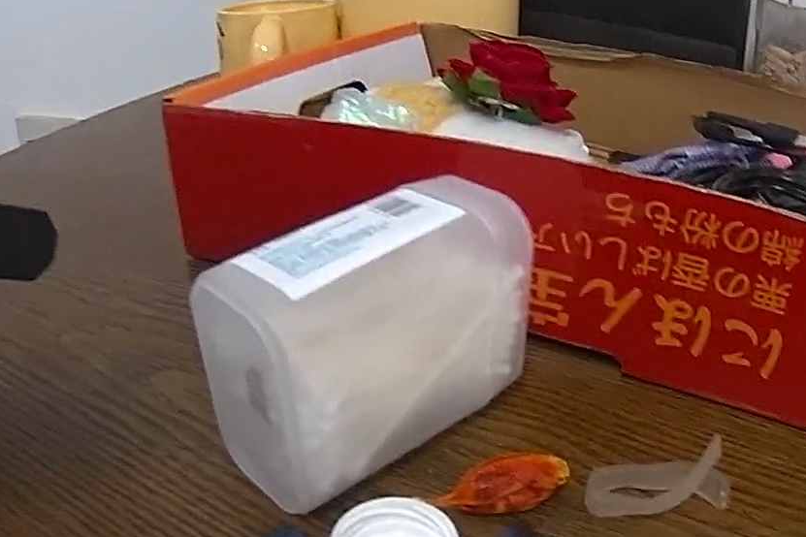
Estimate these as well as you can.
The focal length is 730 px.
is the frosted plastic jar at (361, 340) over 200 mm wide no
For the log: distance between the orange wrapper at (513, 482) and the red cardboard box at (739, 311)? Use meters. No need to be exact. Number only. 0.09
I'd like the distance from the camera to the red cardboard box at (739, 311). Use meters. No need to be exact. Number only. 0.20
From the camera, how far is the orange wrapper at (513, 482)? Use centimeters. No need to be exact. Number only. 18
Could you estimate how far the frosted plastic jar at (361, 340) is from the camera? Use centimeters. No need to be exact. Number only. 17
